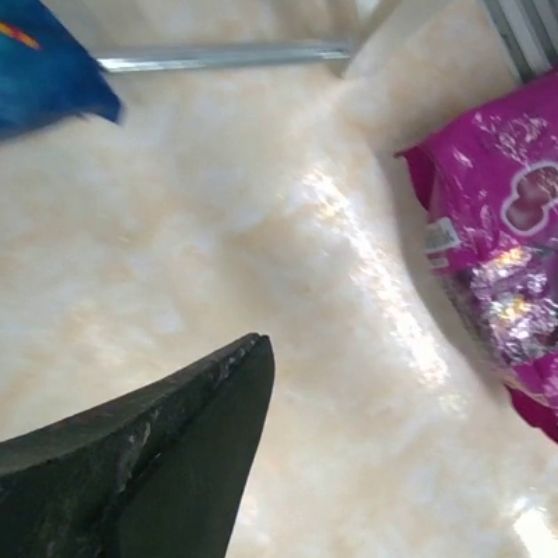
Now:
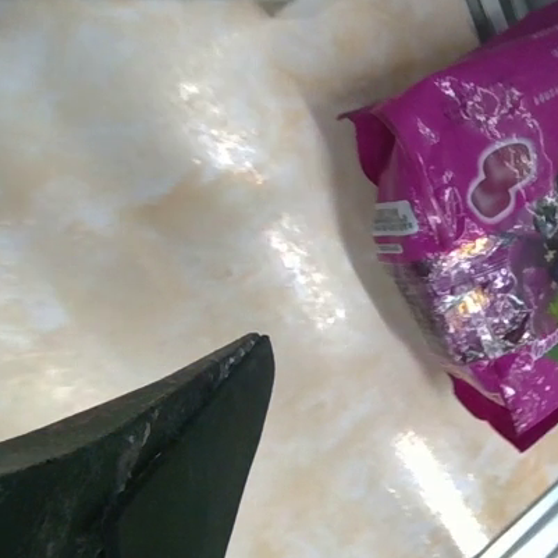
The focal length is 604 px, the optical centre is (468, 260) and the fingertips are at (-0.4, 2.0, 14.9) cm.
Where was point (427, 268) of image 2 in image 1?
[469, 276]
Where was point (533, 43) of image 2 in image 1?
[557, 80]
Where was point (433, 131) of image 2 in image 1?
[468, 158]
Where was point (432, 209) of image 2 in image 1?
[469, 224]
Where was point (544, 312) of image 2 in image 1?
out of view
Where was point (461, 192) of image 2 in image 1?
[495, 209]
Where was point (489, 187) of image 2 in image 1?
[522, 205]
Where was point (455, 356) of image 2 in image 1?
[501, 360]
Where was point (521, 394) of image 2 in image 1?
out of view
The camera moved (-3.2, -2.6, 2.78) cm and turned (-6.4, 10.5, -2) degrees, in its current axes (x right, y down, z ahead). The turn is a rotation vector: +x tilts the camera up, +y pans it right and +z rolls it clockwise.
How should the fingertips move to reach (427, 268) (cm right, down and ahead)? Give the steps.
Same point in image 1: (469, 276)
Lens distortion: small
Corrected for the turn = (469, 276) rotated by (6.4, -10.5, 2) degrees = (357, 206)
Disparity in x = 357 - 427 = -70 px
Pixels from centre = 357 - 468 = -111 px
Depth = (focal length * move right - pixels from centre * move ahead) / disparity = (604 * (-3.2) - (-111) * 2.78) / (-70) = (-1932.8 - (-308.58)) / (-70) = -1624.22 / (-70) = 23.2 cm
Right of the camera = (x - centre x) * depth / focal length = (427 - 468) * 23.2 / 604 = -1.6 cm
Down from the camera = (y - centre y) * depth / focal length = (268 - 260) * 23.2 / 604 = 0.3 cm
Offset = (right, down, depth) - fingertips = (-1.6, 0.3, 23.2) - (-0.4, 2.0, 14.9) = (-1.2, -1.7, 8.3) cm
If I closed now, would that point be between the fingertips? no
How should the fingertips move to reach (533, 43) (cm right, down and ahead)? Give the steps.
Same point in image 1: (557, 80)
Lens distortion: small
Corrected for the turn = (557, 80) rotated by (6.4, -10.5, 2) degrees = (455, 7)
Disparity in x = 455 - 533 = -78 px
Pixels from centre = 455 - 468 = -13 px
Depth = (focal length * move right - pixels from centre * move ahead) / disparity = (604 * (-3.2) - (-13) * 2.78) / (-78) = (-1932.8 - (-36.14)) / (-78) = -1896.66 / (-78) = 24.3 cm
Right of the camera = (x - centre x) * depth / focal length = (533 - 468) * 24.3 / 604 = 2.6 cm
Down from the camera = (y - centre y) * depth / focal length = (43 - 260) * 24.3 / 604 = -8.7 cm
Offset = (right, down, depth) - fingertips = (2.6, -8.7, 24.3) - (-0.4, 2.0, 14.9) = (3.0, -10.7, 9.4) cm
If I closed now, would that point be between the fingertips? no
